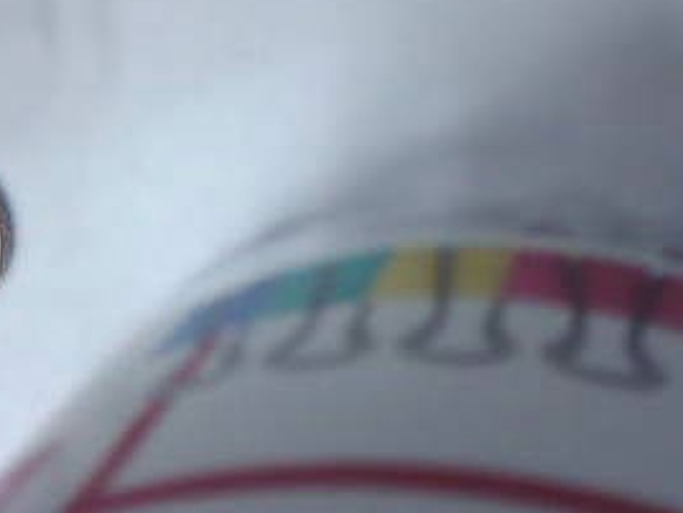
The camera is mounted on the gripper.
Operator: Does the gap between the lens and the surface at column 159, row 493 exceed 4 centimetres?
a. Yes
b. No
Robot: a
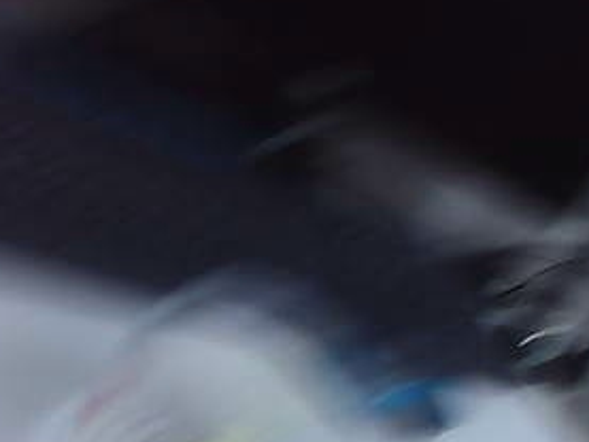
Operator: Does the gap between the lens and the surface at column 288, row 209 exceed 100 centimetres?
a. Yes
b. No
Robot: b
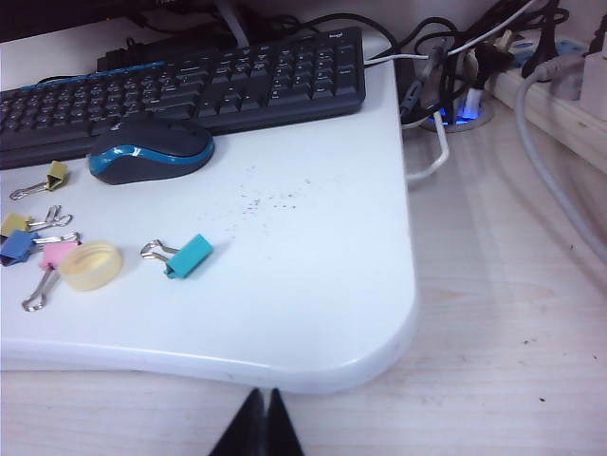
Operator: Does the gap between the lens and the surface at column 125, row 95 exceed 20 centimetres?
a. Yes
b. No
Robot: a
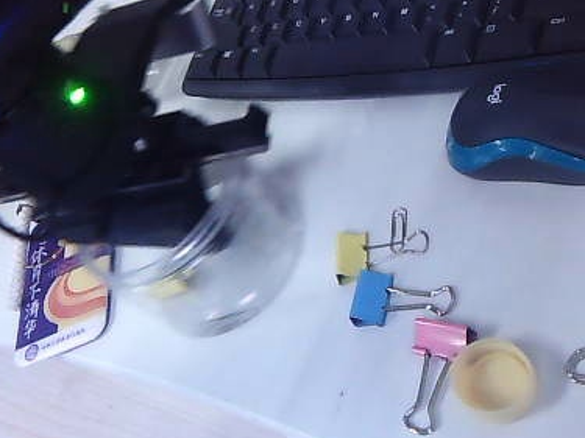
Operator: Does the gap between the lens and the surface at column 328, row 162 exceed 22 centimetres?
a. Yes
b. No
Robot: a
